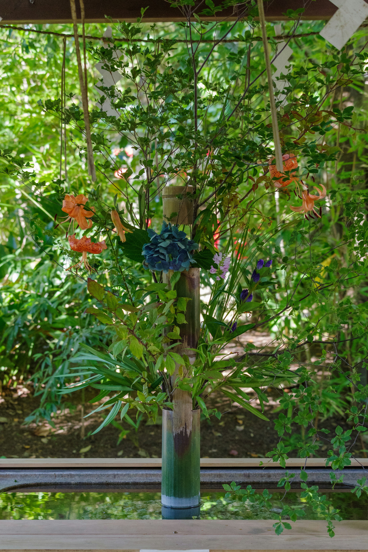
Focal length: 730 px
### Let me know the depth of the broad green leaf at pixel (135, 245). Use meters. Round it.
1.8 m

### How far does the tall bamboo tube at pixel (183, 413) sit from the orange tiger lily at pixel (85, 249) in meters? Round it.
0.5 m

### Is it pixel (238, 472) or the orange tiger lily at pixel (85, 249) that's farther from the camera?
pixel (238, 472)

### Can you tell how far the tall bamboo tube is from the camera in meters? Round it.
1.9 m

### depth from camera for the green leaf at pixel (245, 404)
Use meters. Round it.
1.9 m

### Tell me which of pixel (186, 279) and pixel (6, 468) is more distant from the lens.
pixel (6, 468)

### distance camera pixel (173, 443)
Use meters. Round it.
1.9 m

